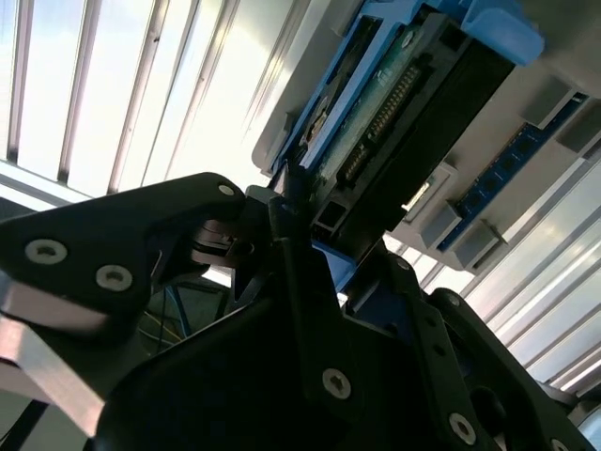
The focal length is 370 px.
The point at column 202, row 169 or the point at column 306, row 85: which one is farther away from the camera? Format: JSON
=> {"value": "point at column 202, row 169"}
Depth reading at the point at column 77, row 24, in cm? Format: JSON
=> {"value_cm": 24.3}
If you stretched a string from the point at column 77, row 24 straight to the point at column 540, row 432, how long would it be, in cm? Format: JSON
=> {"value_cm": 31.2}
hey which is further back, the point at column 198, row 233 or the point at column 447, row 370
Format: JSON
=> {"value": "point at column 198, row 233"}
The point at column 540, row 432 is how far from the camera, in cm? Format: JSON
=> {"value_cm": 8.2}
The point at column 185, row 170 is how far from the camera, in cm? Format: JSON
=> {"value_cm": 29.4}
